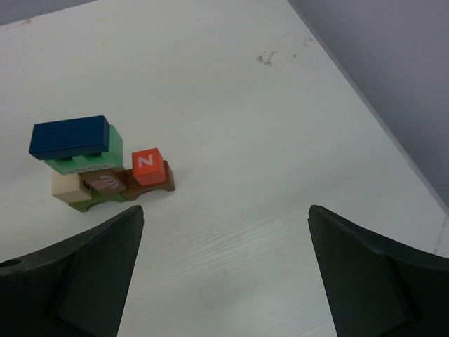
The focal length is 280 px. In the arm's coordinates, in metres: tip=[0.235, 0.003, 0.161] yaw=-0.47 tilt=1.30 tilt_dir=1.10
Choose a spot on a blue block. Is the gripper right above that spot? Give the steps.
Blue block: at (83, 136)
Spot straight below the gripper: (233, 252)
Error right in the picture ≈ -0.126 m
Error up in the picture ≈ 0.081 m
Picture right, in the arm's axes = (cos(yaw), sin(yaw)) = (cos(-0.47), sin(-0.47)) = (0.892, -0.453)
Picture up, in the arm's axes = (-sin(yaw), cos(yaw)) = (0.453, 0.892)
Move = error right × picture right + error up × picture up = -0.126 × (0.892, -0.453) + 0.081 × (0.453, 0.892) = (-0.076, 0.129) m
Goal = tip + move = (0.235, 0.003) + (-0.076, 0.129) = (0.159, 0.132) m
Length of the move = √((-0.076)² + 0.129²) = 0.150 m
Lined up (within 0.02 m)? 0.150 ≥ 0.02, so no
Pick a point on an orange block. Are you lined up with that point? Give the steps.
Orange block: at (149, 168)
Spot straight below the gripper: (233, 252)
Error right in the picture ≈ -0.087 m
Error up in the picture ≈ 0.080 m
Picture right, in the arm's axes = (cos(yaw), sin(yaw)) = (cos(-0.47), sin(-0.47)) = (0.892, -0.453)
Picture up, in the arm's axes = (-sin(yaw), cos(yaw)) = (0.453, 0.892)
Move = error right × picture right + error up × picture up = -0.087 × (0.892, -0.453) + 0.080 × (0.453, 0.892) = (-0.041, 0.111) m
Goal = tip + move = (0.235, 0.003) + (-0.041, 0.111) = (0.194, 0.114) m
Length of the move = √((-0.041)² + 0.111²) = 0.118 m
Lined up (within 0.02 m)? 0.118 ≥ 0.02, so no
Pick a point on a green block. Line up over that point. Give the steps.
Green block: at (109, 159)
Spot straight below the gripper: (233, 252)
Error right in the picture ≈ -0.113 m
Error up in the picture ≈ 0.073 m
Picture right, in the arm's axes = (cos(yaw), sin(yaw)) = (cos(-0.47), sin(-0.47)) = (0.892, -0.453)
Picture up, in the arm's axes = (-sin(yaw), cos(yaw)) = (0.453, 0.892)
Move = error right × picture right + error up × picture up = -0.113 × (0.892, -0.453) + 0.073 × (0.453, 0.892) = (-0.068, 0.116) m
Goal = tip + move = (0.235, 0.003) + (-0.068, 0.116) = (0.167, 0.119) m
Length of the move = √((-0.068)² + 0.116²) = 0.134 m
Lined up already (within 0.02 m)? 0.134 ≥ 0.02, so no
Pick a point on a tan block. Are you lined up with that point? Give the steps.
Tan block: at (69, 189)
Spot straight below the gripper: (233, 252)
Error right in the picture ≈ -0.168 m
Error up in the picture ≈ 0.056 m
Picture right, in the arm's axes = (cos(yaw), sin(yaw)) = (cos(-0.47), sin(-0.47)) = (0.892, -0.453)
Picture up, in the arm's axes = (-sin(yaw), cos(yaw)) = (0.453, 0.892)
Move = error right × picture right + error up × picture up = -0.168 × (0.892, -0.453) + 0.056 × (0.453, 0.892) = (-0.124, 0.126) m
Goal = tip + move = (0.235, 0.003) + (-0.124, 0.126) = (0.111, 0.129) m
Length of the move = √((-0.124)² + 0.126²) = 0.177 m
Lined up (within 0.02 m)? 0.177 ≥ 0.02, so no
